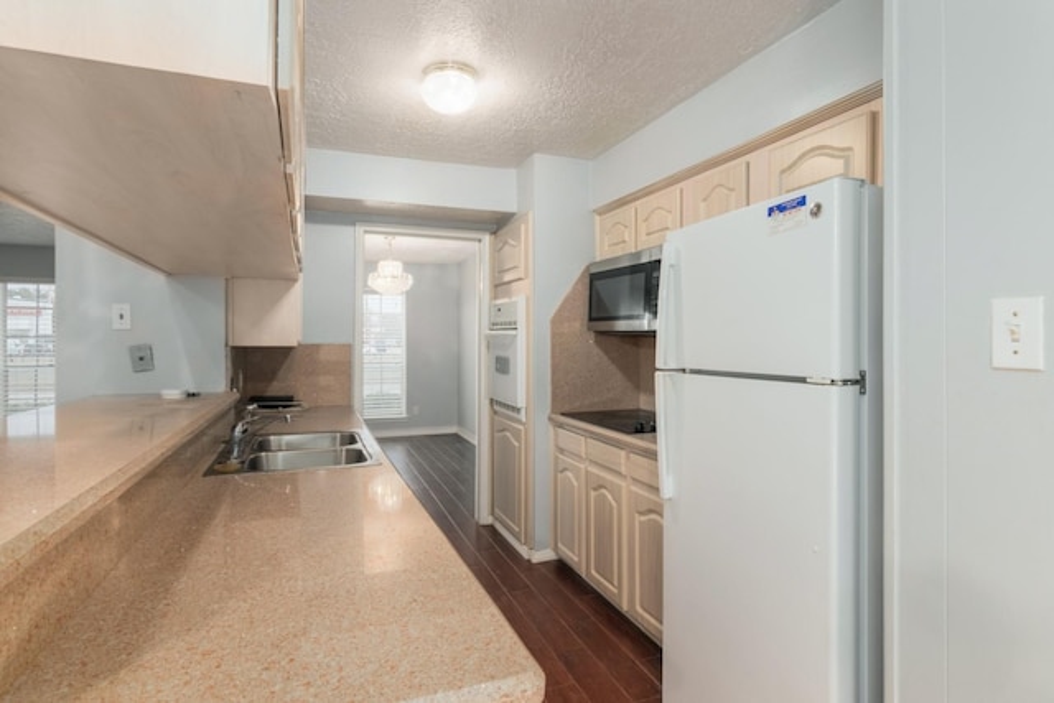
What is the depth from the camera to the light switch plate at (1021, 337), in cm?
96.7
